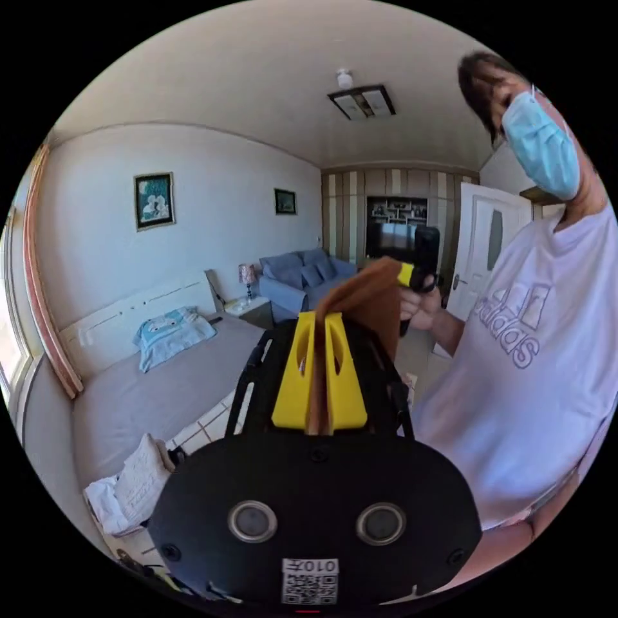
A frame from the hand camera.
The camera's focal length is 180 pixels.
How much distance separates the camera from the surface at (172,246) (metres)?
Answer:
1.726 metres
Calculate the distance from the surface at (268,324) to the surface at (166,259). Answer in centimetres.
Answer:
169.8 centimetres
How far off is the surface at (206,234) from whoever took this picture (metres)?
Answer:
2.064 metres
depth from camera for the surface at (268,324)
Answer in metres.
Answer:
2.733 metres
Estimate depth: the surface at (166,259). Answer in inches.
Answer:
66.7 inches
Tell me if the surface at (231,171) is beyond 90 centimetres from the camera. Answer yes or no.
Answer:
Yes
